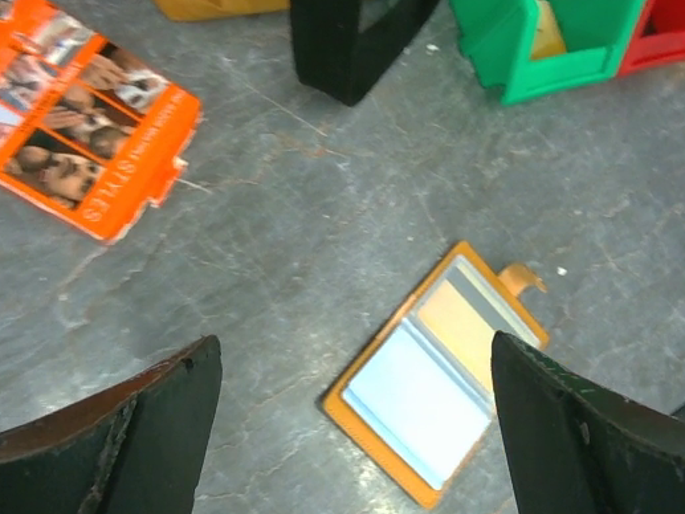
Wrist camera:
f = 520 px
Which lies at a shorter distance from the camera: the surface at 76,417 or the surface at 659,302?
The surface at 76,417.
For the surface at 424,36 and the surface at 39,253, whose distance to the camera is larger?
The surface at 424,36.
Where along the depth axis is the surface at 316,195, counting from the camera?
350 mm.
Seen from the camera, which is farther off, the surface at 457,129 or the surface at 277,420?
The surface at 457,129.
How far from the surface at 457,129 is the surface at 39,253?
294 mm.
